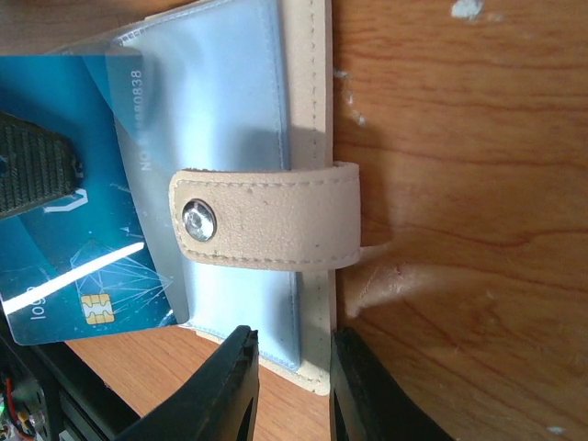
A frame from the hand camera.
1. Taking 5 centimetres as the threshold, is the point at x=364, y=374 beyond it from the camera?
Yes
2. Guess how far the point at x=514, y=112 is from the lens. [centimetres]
Roughly 6.3 centimetres
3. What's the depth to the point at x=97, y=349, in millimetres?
Roughly 197 millimetres
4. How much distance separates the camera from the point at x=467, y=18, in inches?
Roughly 2.5 inches
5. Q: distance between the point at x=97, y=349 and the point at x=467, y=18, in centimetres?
Roughly 22.1 centimetres
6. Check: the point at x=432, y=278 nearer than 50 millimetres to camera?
No
